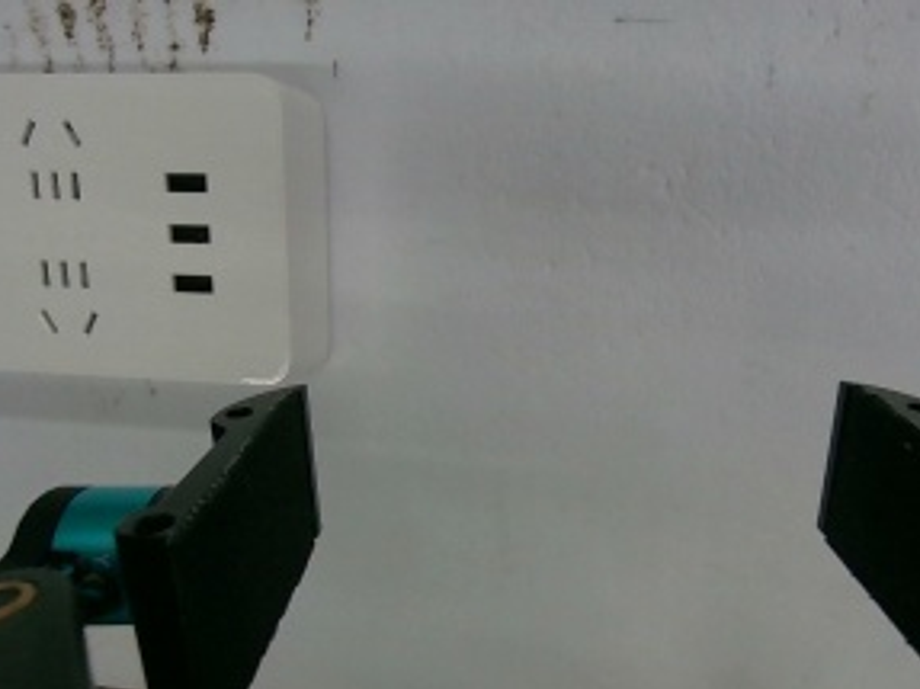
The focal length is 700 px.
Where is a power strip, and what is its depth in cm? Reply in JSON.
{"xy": [75, 216], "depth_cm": 19.8}
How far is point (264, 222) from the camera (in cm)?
19.1
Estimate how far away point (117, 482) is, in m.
0.248
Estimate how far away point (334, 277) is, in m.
0.221
